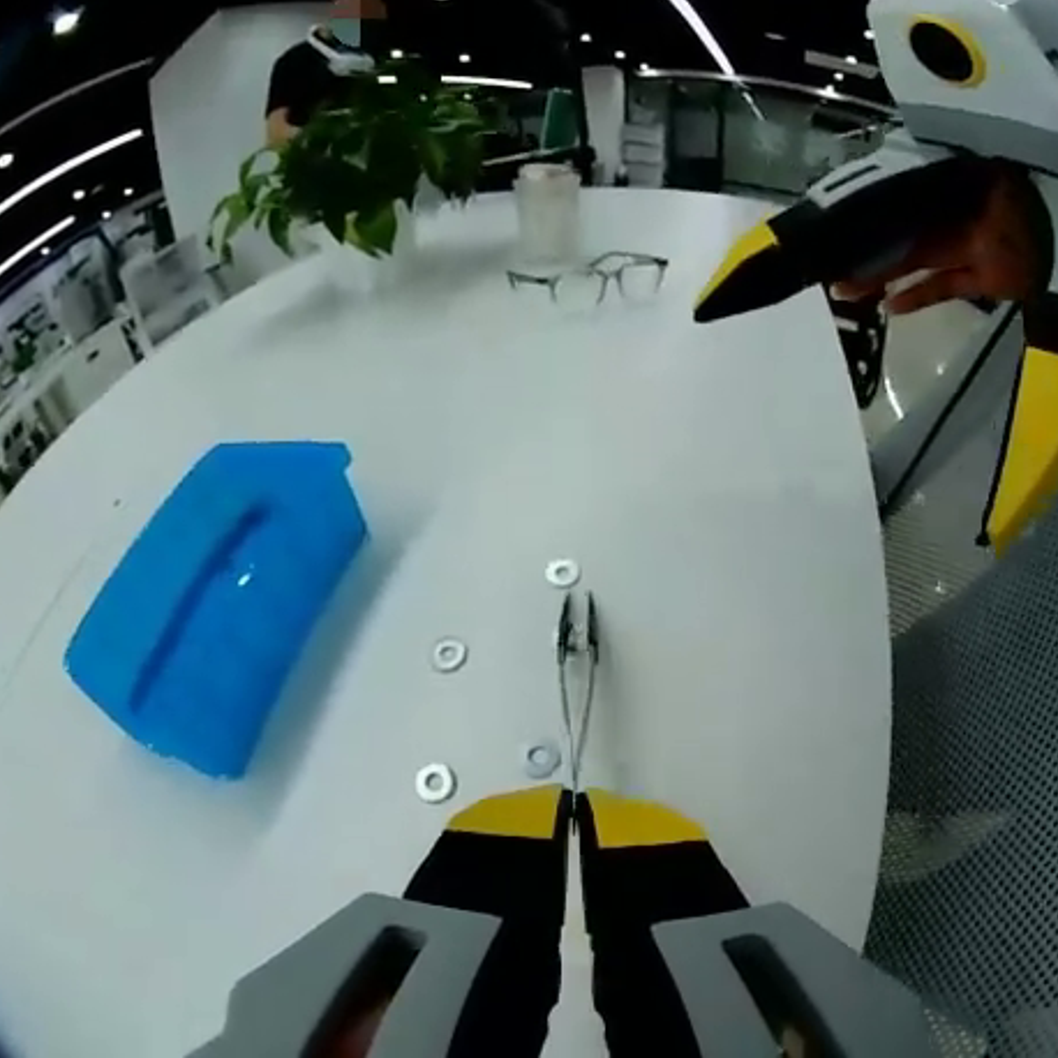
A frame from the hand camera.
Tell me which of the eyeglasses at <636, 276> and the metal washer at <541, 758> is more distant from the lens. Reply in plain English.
Depth comparison of the eyeglasses at <636, 276> and the metal washer at <541, 758>: the farther is the eyeglasses.

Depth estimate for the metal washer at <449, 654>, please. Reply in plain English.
The range from the camera to the metal washer at <449, 654> is 200 millimetres.

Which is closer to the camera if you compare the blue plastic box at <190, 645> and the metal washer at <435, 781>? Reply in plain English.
Of the metal washer at <435, 781> and the blue plastic box at <190, 645>, the one nearer the lens is the metal washer.

